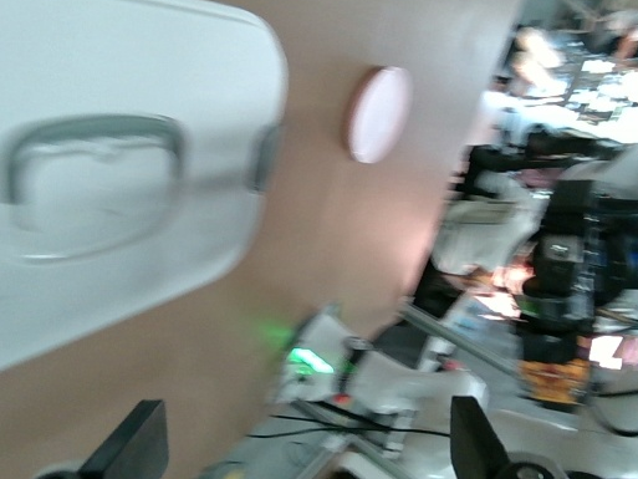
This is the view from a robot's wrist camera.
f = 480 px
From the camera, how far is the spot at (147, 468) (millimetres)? 140 millimetres
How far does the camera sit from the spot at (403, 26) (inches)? 33.3 inches
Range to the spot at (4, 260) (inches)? 11.2 inches
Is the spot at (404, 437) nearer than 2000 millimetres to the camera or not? yes
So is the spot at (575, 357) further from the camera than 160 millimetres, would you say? yes
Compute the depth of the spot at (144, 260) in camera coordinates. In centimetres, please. 37.2 centimetres
